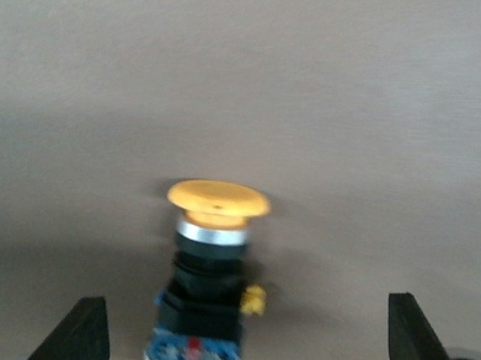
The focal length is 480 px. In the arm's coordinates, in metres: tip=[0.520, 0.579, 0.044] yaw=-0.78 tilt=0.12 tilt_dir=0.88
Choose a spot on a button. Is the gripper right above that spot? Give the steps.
Button: at (207, 294)
Where the gripper would land: (255, 264)
Gap right in the image ≈ -0.019 m
Gap up in the image ≈ -0.008 m
Image right, in the arm's axes = (cos(yaw), sin(yaw)) = (cos(-0.78), sin(-0.78)) = (0.711, -0.703)
Image up, in the arm's axes = (-sin(yaw), cos(yaw)) = (0.703, 0.711)
Move = gap right * image right + gap up * image up = -0.019 * (0.711, -0.703) + (-0.008) * (0.703, 0.711) = (-0.019, 0.008) m
Target = tip + move = (0.520, 0.579) + (-0.019, 0.008) = (0.501, 0.587) m
Distance to move = sqrt((-0.019)^2 + 0.008^2) = 0.021 m
Lined up (within 0.02 m)? 0.021 >= 0.02, so no
